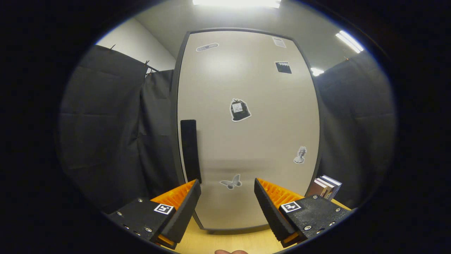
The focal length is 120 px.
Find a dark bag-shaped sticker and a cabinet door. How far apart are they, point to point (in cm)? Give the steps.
Dark bag-shaped sticker: at (240, 110), depth ≈ 24.0 cm
Cabinet door: at (246, 88), depth ≈ 23.7 cm
Offset across the image ≈ 6.0 cm
Depth offset = 24.0 − 23.7 = 0.3 cm
Total distance = √(offset across the image² + depth offset²) = √(6.0² + 0.3²) = 6.0 cm
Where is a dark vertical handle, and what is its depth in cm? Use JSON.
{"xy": [189, 150], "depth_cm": 22.7}
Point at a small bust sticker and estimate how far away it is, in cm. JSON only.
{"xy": [300, 155], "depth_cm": 24.7}
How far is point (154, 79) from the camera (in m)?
1.034
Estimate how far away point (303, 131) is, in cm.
24.2
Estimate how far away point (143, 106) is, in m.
0.955
